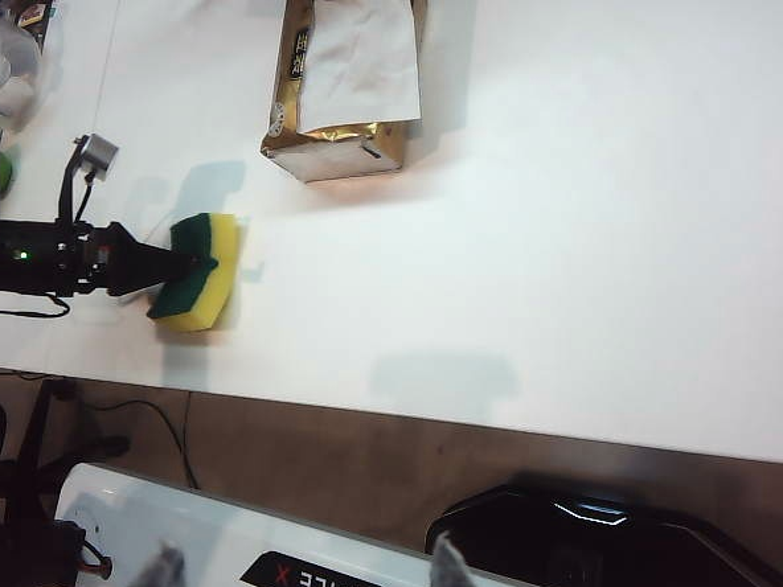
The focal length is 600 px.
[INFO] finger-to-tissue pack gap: 36.6 centimetres
